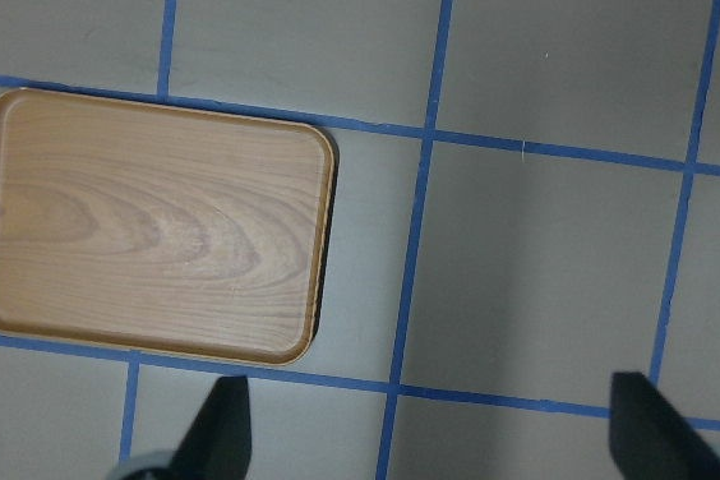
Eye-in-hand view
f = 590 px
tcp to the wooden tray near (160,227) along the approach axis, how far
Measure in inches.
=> 14.8
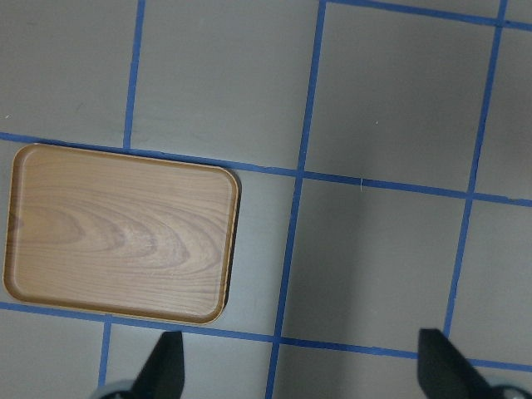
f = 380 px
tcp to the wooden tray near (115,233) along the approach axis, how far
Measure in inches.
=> 14.8
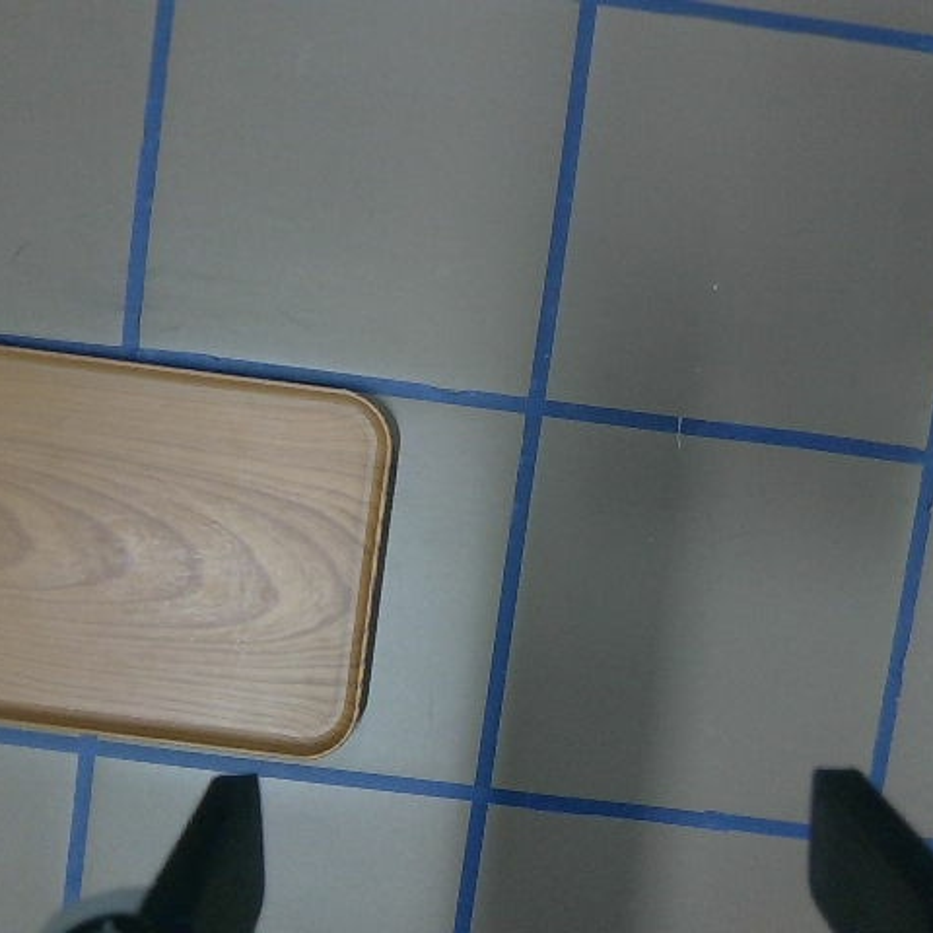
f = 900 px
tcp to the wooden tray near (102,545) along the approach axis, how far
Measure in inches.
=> 14.8
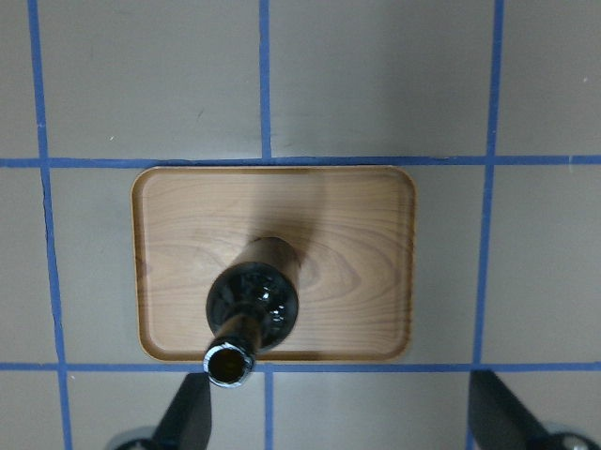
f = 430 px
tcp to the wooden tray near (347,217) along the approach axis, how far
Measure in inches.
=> 12.8
